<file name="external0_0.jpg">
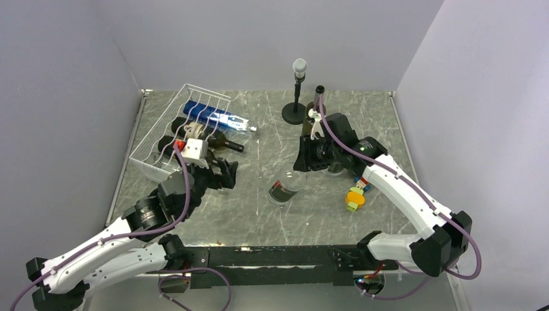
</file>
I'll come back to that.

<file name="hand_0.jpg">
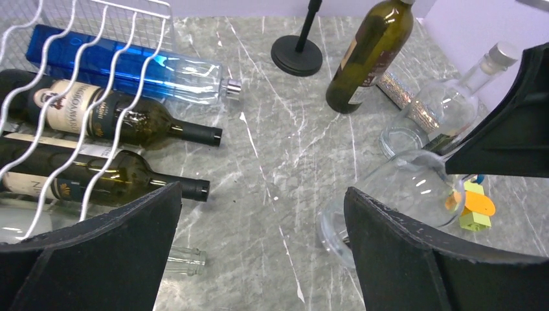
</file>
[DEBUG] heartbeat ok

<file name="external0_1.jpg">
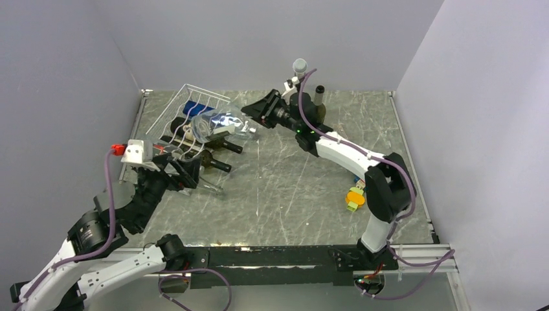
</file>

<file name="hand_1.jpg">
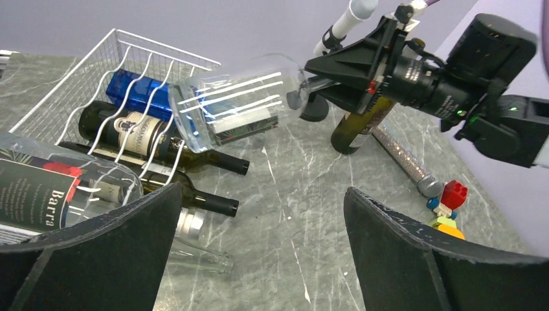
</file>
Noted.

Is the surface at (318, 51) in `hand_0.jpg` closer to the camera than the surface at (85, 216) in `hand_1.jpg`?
No
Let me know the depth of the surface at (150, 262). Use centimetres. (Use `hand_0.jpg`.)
10.7 centimeters
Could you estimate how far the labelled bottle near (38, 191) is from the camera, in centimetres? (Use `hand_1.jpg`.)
26.4 centimeters
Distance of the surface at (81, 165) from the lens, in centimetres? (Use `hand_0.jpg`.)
32.3 centimeters
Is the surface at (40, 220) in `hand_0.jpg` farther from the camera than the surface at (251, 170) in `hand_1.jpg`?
No
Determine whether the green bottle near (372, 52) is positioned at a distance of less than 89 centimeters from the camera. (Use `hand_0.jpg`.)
Yes
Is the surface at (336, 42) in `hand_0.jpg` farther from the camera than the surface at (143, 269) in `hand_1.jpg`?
Yes
